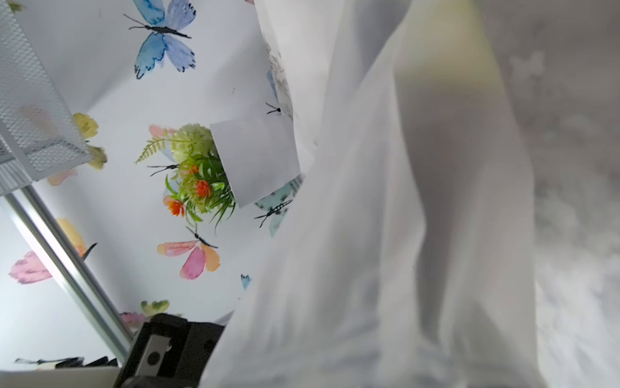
From where the picture was taken, the spot at (590, 173) is about 10 cm away.
The camera sees the spot at (80, 107) at a depth of 55 cm.
The depth of the spot at (493, 335) is 6 cm.
The spot at (546, 372) has a depth from the camera of 15 cm.
